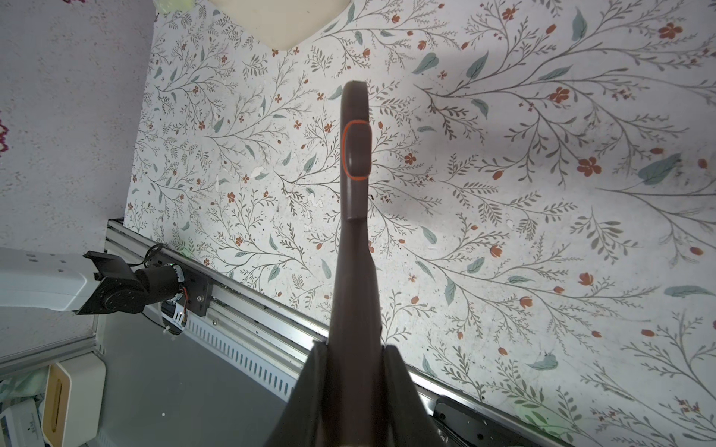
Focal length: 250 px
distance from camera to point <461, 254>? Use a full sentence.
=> Point <461, 254> sits 29.5 cm from the camera.
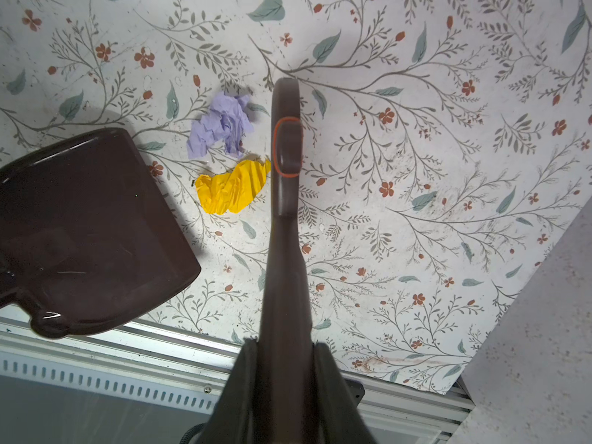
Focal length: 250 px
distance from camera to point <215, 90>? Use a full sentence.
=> Point <215, 90> sits 23.9 cm from the camera.
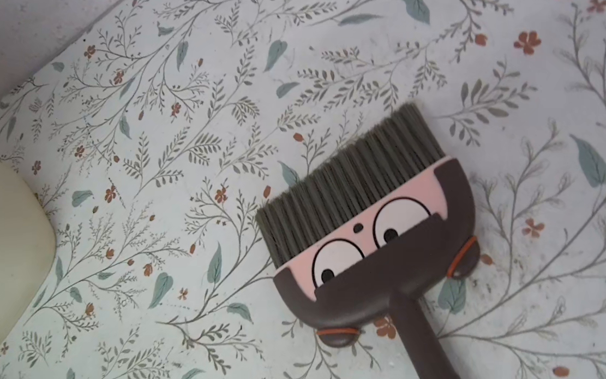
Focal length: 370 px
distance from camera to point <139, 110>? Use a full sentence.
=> Point <139, 110> sits 42.3 cm from the camera.
